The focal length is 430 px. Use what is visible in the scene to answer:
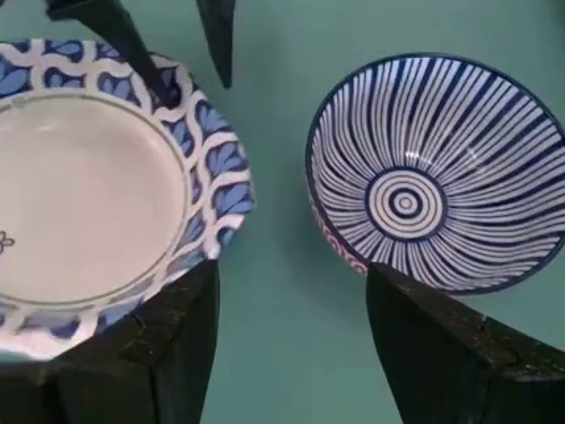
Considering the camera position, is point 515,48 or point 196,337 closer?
point 196,337

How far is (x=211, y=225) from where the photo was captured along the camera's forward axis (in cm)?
21.6

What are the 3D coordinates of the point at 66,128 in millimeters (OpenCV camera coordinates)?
(-133, -52, 255)

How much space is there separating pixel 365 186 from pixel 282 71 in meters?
0.100

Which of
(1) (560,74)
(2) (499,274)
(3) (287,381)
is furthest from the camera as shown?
(1) (560,74)

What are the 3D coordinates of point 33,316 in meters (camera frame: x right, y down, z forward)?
(-0.126, 0.053, 0.209)

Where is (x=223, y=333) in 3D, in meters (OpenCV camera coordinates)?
(-0.032, 0.065, 0.228)

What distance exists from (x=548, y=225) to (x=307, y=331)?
4.83 inches

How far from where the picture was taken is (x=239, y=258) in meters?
0.242

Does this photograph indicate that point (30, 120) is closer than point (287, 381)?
No

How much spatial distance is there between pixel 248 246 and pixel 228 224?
40 millimetres

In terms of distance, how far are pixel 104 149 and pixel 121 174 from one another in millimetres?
20

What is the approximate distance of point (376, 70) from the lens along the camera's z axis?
0.216 m

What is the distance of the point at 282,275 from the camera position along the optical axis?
23.9 cm

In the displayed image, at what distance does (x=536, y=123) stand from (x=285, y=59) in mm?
154

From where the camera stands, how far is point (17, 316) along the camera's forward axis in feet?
0.680

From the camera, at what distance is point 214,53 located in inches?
9.09

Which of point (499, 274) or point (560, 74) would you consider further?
point (560, 74)

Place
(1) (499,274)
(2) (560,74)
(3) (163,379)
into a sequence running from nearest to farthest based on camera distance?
(3) (163,379)
(1) (499,274)
(2) (560,74)

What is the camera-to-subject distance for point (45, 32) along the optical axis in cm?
29.5

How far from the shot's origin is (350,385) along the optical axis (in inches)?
8.69

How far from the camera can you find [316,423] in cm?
21.5
